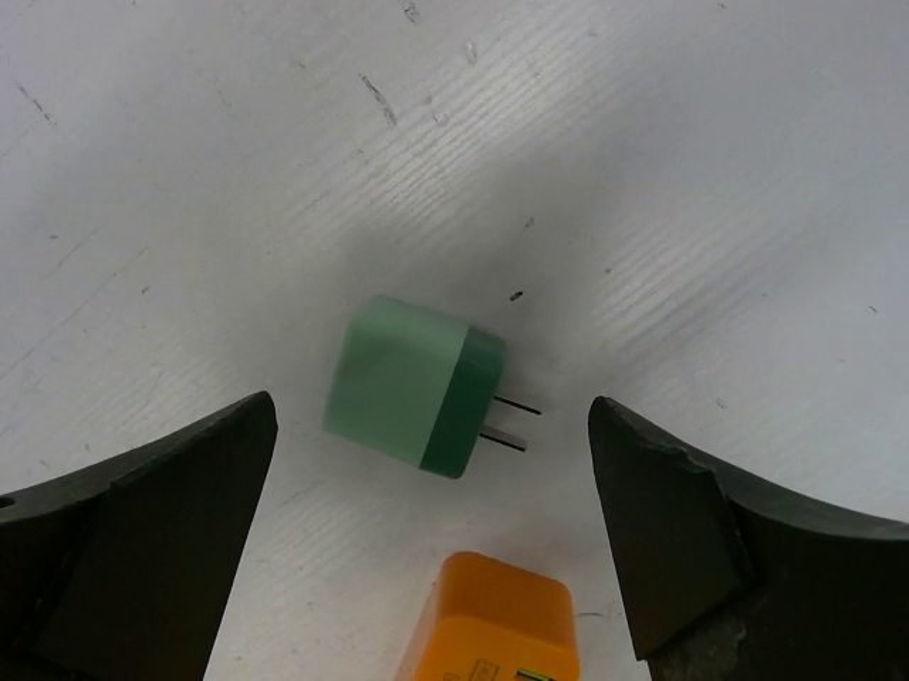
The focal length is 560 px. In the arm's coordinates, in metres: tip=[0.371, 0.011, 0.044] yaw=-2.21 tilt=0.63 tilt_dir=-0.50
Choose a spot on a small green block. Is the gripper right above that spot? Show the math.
Small green block: at (418, 372)
Where the gripper would land: (433, 404)
Error right in the picture ~ -0.004 m
Error up in the picture ~ 0.009 m
Picture right, in the arm's axes = (cos(yaw), sin(yaw)) = (cos(-2.21), sin(-2.21)) = (-0.597, -0.803)
Picture up, in the arm's axes = (-sin(yaw), cos(yaw)) = (0.803, -0.597)
Move = error right * picture right + error up * picture up = -0.004 * (-0.597, -0.803) + 0.009 * (0.803, -0.597) = (0.010, -0.002) m
Target = tip + move = (0.371, 0.011) + (0.010, -0.002) = (0.381, 0.009) m
Length of the move = sqrt(0.010**2 + (-0.002)**2) = 0.010 m
Lined up (within 0.02 m)? 0.010 < 0.02, so yes
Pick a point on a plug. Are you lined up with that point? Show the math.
Plug: at (497, 620)
Where the gripper would land: (433, 404)
Error right in the picture ~ 0.019 m
Error up in the picture ~ -0.071 m
Picture right, in the arm's axes = (cos(yaw), sin(yaw)) = (cos(-2.21), sin(-2.21)) = (-0.597, -0.803)
Picture up, in the arm's axes = (-sin(yaw), cos(yaw)) = (0.803, -0.597)
Move = error right * picture right + error up * picture up = 0.019 * (-0.597, -0.803) + (-0.071) * (0.803, -0.597) = (-0.068, 0.027) m
Target = tip + move = (0.371, 0.011) + (-0.068, 0.027) = (0.303, 0.038) m
Length of the move = sqrt((-0.068)**2 + 0.027**2) = 0.073 m
Lined up (within 0.02 m)? 0.073 >= 0.02, so no
